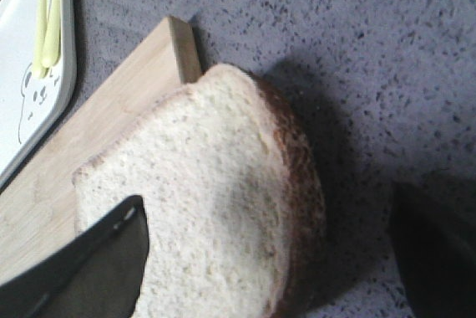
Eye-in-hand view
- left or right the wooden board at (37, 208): left
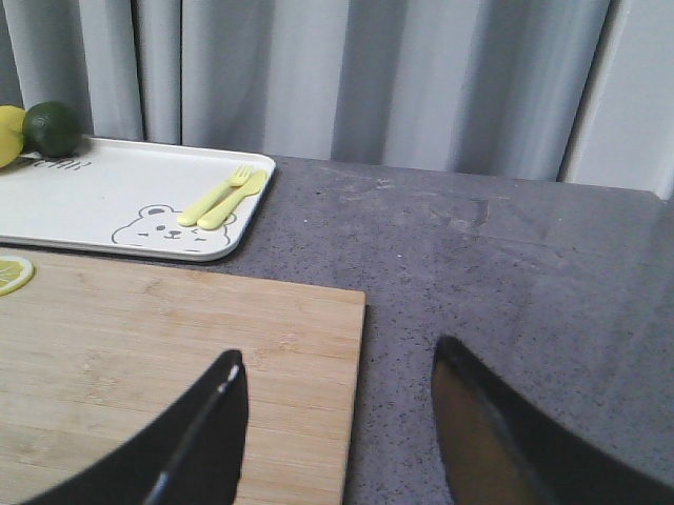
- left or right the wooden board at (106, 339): left
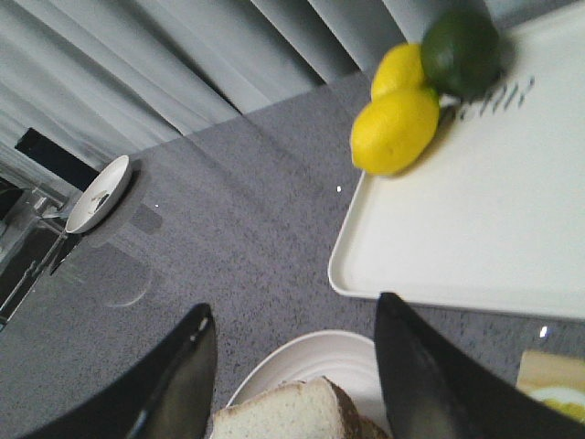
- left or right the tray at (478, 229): right
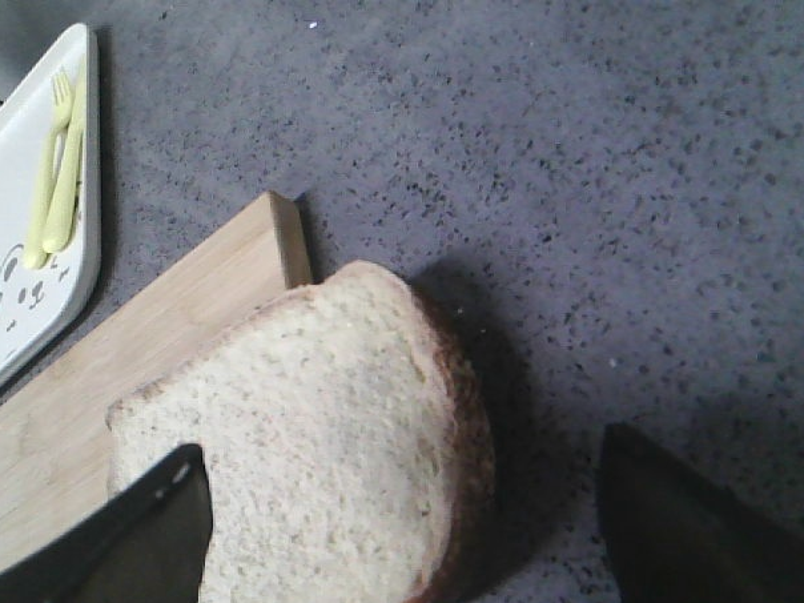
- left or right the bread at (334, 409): left
